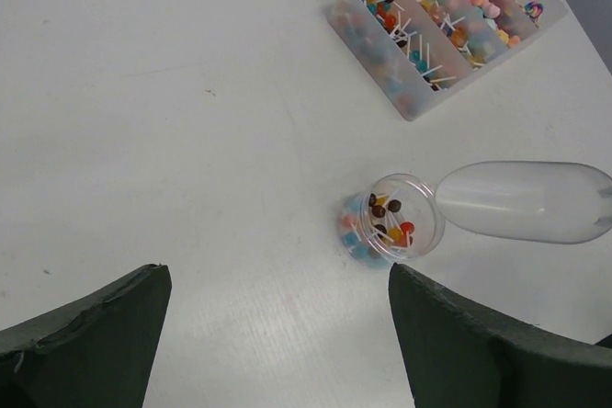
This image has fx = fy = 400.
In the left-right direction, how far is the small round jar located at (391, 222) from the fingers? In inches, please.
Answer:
My estimate is 4.6 in to the right.
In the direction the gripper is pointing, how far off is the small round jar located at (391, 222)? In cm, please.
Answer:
About 19.0 cm, forward only.
